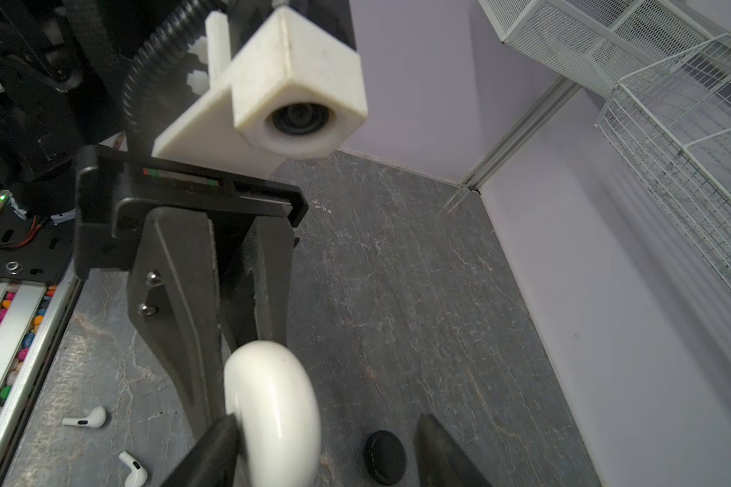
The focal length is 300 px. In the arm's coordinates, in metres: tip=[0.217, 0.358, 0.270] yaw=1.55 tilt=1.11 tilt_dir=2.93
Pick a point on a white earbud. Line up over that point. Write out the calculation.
White earbud: at (136, 478)
Spot straight below the gripper: (322, 431)
Gap right in the picture ≈ -0.074 m
Gap up in the picture ≈ -0.009 m
Picture right, in the arm's axes = (cos(yaw), sin(yaw)) = (cos(1.55), sin(1.55)) = (0.021, 1.000)
Picture up, in the arm's axes = (-sin(yaw), cos(yaw)) = (-1.000, 0.021)
Move = gap right * picture right + gap up * picture up = -0.074 * (0.021, 1.000) + (-0.009) * (-1.000, 0.021) = (0.007, -0.074) m
Target = tip + move = (0.217, 0.358) + (0.007, -0.074) = (0.224, 0.284) m
Distance to move = sqrt(0.007^2 + (-0.074)^2) = 0.074 m
Lined up before the move (within 0.02 m)? 0.074 >= 0.02, so no
